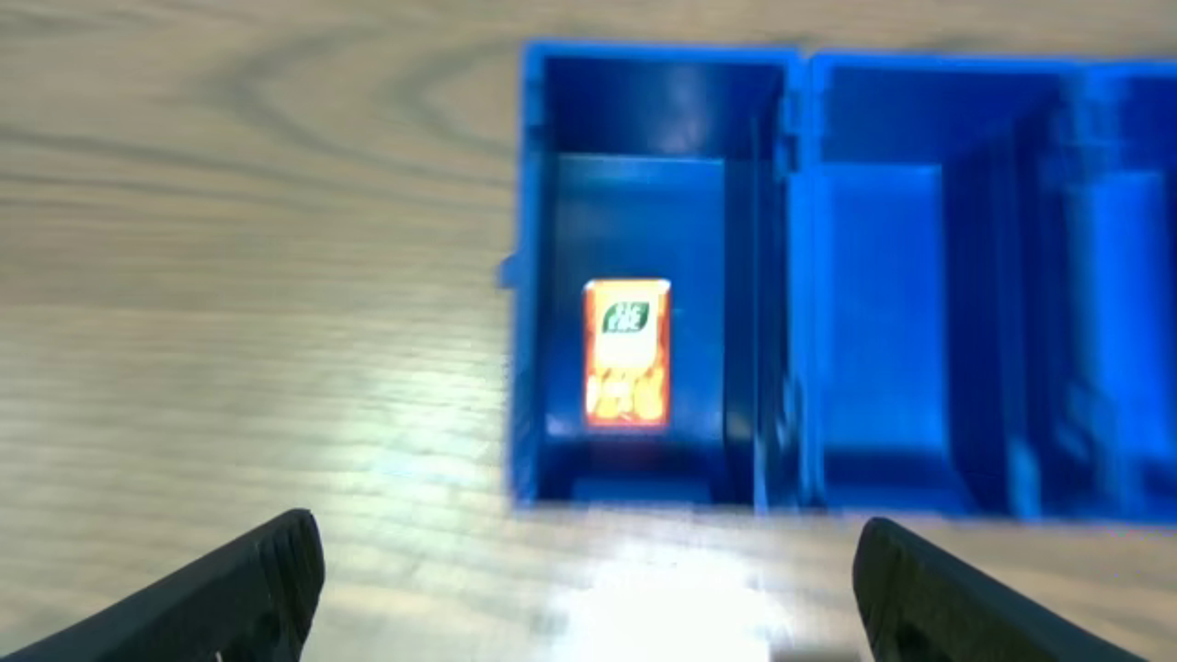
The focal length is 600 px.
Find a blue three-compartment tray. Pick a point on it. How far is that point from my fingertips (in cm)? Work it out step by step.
Where the fingertips would meet: at (577, 553), depth ~ 9.6 cm
Blue three-compartment tray: at (896, 212), depth ~ 27.9 cm
Ahead = object depth - fingertip depth = 27.9 - 9.6 = 18.3 cm
Right of the fingertips ~ 15.1 cm
Down from the fingertips ~ -9.2 cm
Straight-line distance = sqrt(ahead**2 + right**2 + down**2) = sqrt(18.3**2 + 15.1**2 + (-9.2)**2) = 25.4 cm
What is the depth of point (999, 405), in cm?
23.8
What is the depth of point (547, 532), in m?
0.27
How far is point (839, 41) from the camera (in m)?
0.29
